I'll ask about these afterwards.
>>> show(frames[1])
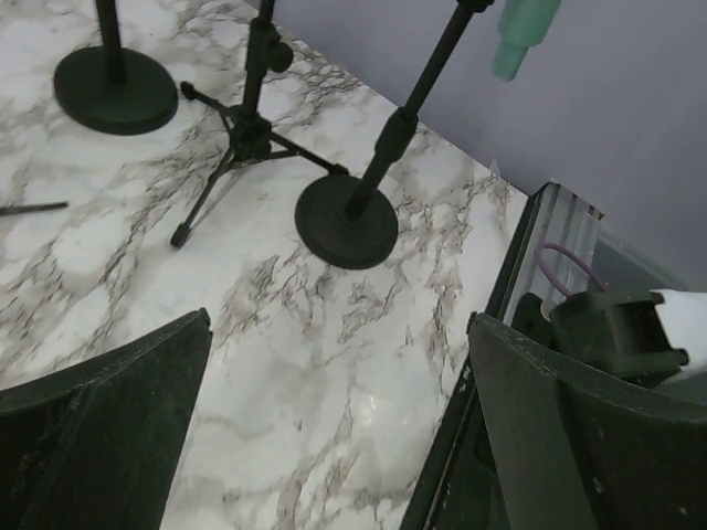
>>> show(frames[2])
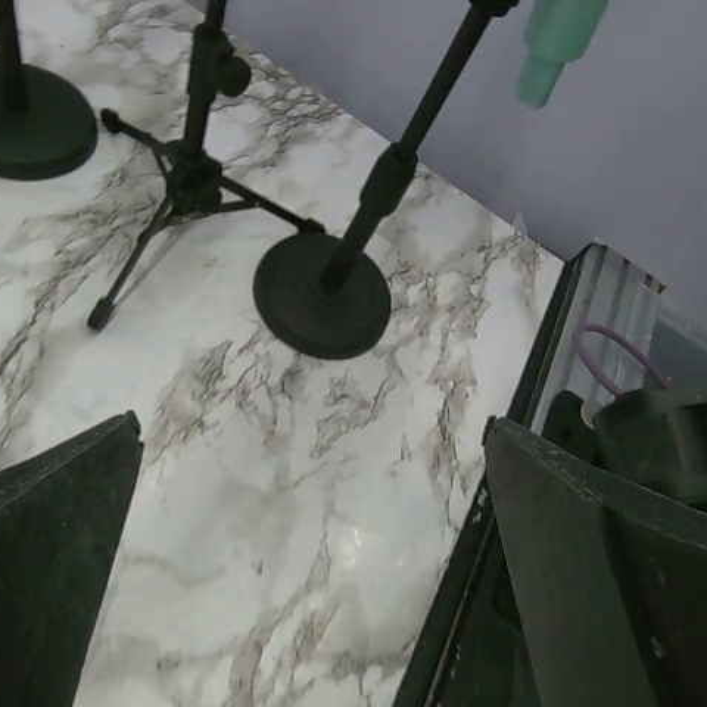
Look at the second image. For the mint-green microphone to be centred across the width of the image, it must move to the left.
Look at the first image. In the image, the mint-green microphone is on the right.
